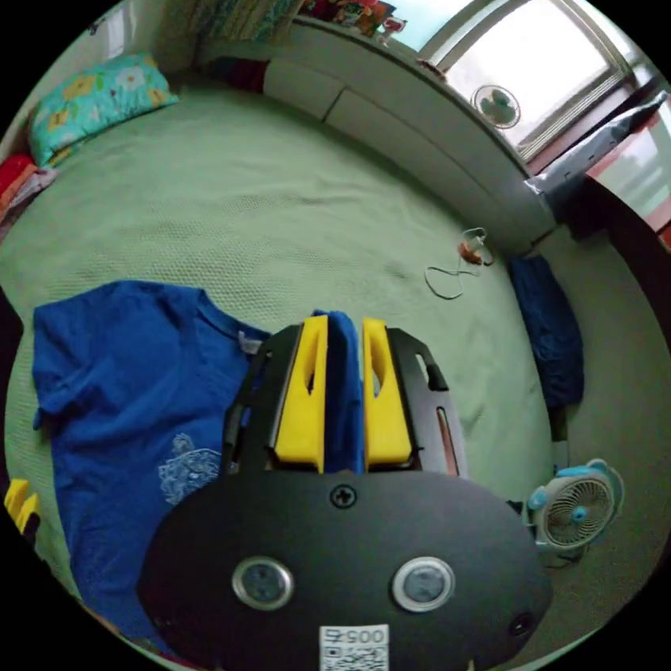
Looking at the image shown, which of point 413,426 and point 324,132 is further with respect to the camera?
point 324,132

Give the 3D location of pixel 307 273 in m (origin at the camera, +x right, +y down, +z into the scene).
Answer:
(-0.048, -0.104, 0.366)

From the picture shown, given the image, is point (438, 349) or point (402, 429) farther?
point (438, 349)

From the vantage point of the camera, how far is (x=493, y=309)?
2.184 ft

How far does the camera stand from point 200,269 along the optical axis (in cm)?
27.8

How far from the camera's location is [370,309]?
0.398m

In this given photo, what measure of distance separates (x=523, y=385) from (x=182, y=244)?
0.954 metres

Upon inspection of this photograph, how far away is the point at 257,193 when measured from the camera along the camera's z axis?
0.391 metres

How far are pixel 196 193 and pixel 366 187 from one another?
51.9 cm

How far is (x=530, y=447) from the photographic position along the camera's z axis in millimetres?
463

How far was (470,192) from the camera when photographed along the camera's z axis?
876 millimetres

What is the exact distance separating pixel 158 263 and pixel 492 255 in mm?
1325

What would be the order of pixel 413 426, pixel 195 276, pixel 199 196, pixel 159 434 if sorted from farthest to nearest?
pixel 199 196
pixel 195 276
pixel 159 434
pixel 413 426

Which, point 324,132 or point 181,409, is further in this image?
point 324,132

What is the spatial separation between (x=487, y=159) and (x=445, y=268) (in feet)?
2.452

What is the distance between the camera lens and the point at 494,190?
0.813 metres

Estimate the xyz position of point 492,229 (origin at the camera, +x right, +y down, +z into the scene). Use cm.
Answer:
(89.2, -60.4, 99.4)

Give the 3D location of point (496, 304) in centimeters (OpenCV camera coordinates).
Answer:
(59.7, -11.0, 69.6)

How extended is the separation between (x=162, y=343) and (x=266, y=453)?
0.769 feet

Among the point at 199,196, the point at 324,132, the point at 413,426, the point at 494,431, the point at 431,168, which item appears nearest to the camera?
the point at 413,426

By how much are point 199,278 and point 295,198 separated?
0.977 feet

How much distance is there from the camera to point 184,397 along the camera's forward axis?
0.209 meters

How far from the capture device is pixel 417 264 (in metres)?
0.546
